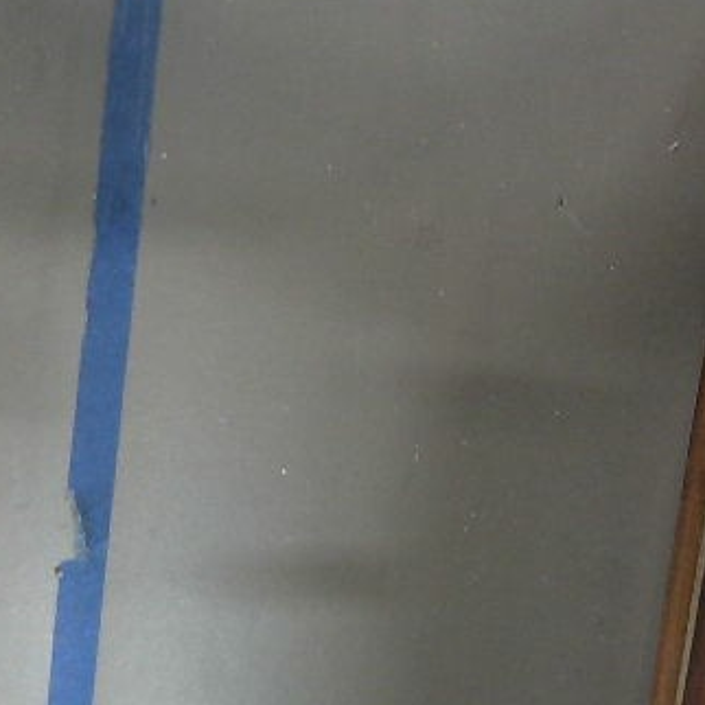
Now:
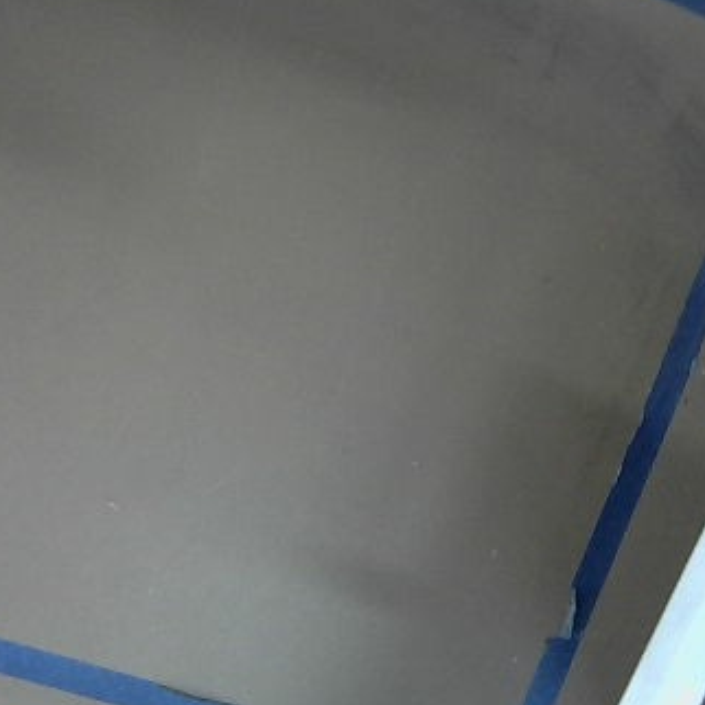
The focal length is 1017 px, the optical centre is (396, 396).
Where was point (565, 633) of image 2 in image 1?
[76, 551]
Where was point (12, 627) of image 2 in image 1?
out of view
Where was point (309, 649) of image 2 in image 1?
out of view
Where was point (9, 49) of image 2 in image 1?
out of view
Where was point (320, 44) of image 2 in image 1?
out of view
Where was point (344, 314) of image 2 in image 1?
out of view
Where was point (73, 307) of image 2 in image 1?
out of view
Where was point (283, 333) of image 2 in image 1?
out of view
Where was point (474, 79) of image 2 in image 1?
out of view
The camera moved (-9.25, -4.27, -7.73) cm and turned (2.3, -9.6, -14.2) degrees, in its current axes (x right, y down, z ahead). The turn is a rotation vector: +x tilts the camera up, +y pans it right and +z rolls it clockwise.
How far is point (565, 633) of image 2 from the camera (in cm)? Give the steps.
Same point in image 1: (76, 551)
Lens distortion: small
With the camera's turn undone = (76, 551) rotated by (-2.3, 9.6, 14.2) degrees = (221, 526)
Parallax in x = 221 - 565 = -344 px
Pixels from centre = 221 - 396 = -175 px
Depth = (focal length × move right - pixels from centre × move ahead) / parallax = (1017 × (-9.25) - (-175) × (-7.73)) / (-344) = (-9407.25 - 1352.75) / (-344) = -10760 / (-344) = 31.3 cm
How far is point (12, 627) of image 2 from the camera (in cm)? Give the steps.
Same point in image 1: out of view, so can't triangulate
Depth by eye ≈ 28.4 cm
